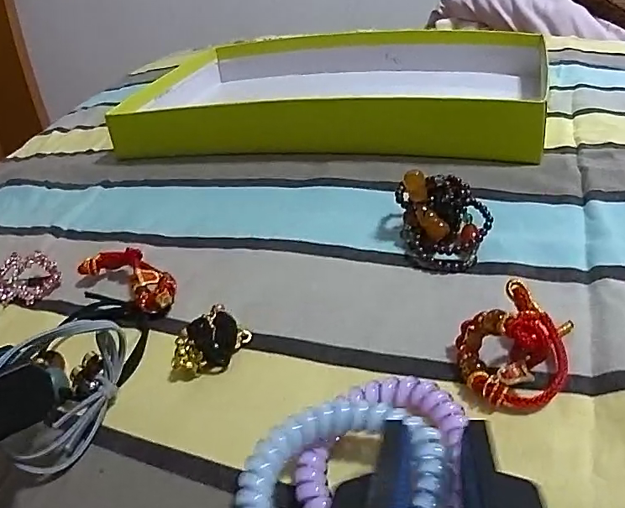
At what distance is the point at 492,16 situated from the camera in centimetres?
64.1

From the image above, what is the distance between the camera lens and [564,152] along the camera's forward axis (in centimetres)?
24.2

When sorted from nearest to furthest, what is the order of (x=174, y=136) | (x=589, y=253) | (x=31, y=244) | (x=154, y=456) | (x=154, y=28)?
(x=154, y=456) → (x=589, y=253) → (x=31, y=244) → (x=174, y=136) → (x=154, y=28)

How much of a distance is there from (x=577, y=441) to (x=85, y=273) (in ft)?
0.69

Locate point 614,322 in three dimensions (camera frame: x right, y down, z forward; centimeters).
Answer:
(9.8, 2.2, 14.8)

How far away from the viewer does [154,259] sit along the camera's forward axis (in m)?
0.23

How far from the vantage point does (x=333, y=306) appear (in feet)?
0.61

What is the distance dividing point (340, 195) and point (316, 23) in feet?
4.04

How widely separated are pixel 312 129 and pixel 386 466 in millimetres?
210

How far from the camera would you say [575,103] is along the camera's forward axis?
28.8 centimetres

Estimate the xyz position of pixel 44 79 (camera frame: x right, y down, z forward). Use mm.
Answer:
(-787, -501, 1278)

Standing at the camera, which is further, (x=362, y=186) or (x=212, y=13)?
(x=212, y=13)

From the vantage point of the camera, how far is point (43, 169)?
37.5 centimetres

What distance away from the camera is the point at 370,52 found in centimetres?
38.5

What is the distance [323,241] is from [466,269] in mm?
62

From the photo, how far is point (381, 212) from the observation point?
227 mm

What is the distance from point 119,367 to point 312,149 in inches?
6.29

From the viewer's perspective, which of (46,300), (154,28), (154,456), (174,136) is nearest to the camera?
(154,456)

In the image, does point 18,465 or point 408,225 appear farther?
point 408,225

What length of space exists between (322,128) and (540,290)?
0.493ft

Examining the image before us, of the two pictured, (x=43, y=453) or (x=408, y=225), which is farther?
(x=408, y=225)

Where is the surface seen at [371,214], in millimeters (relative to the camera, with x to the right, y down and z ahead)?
(26, -17, 227)

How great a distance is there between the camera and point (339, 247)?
8.35 inches
